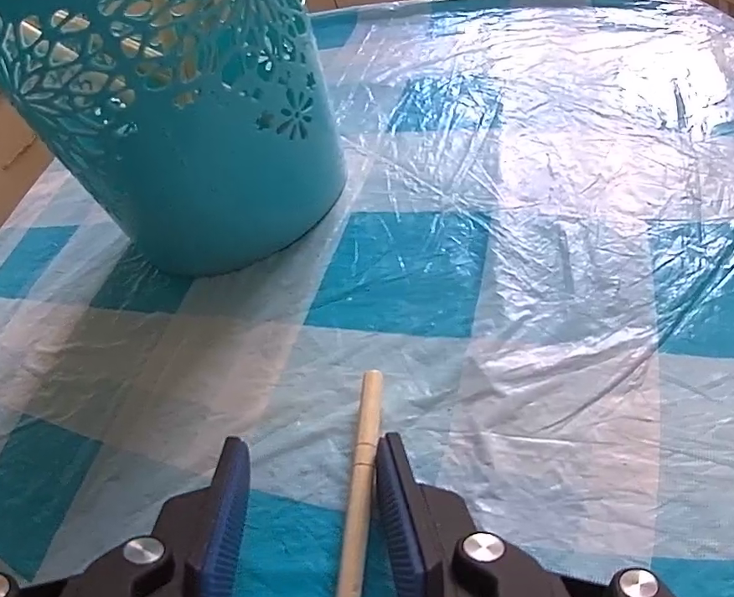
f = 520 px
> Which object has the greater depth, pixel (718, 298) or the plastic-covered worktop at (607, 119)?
The plastic-covered worktop at (607, 119).
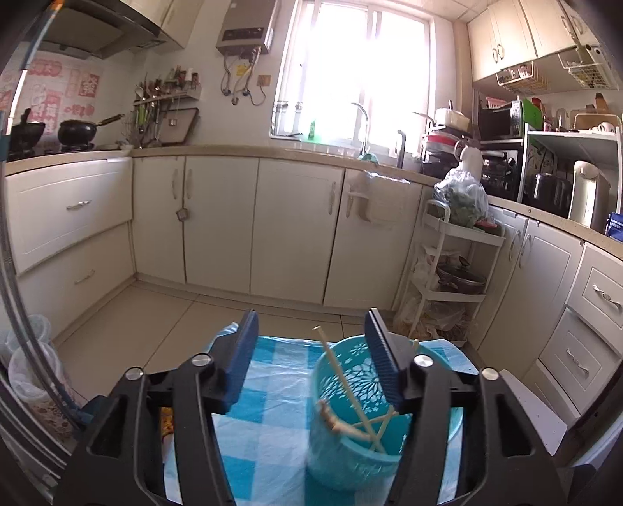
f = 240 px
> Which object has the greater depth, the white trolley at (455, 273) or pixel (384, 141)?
Pixel (384, 141).
